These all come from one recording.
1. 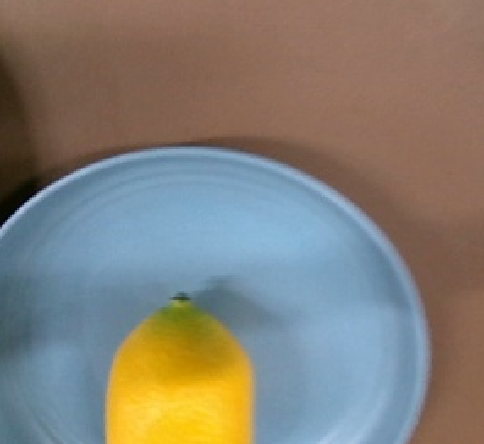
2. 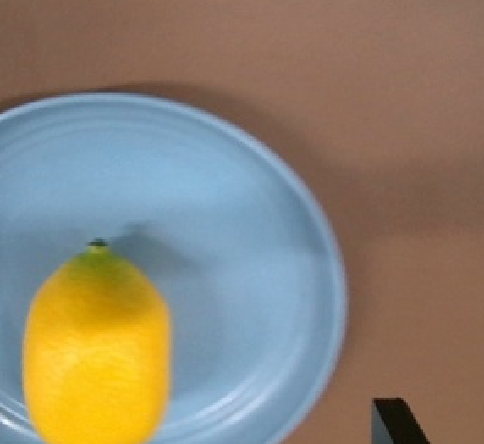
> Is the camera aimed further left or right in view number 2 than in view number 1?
right
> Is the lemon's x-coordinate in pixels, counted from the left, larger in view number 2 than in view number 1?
no
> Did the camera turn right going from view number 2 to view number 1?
no
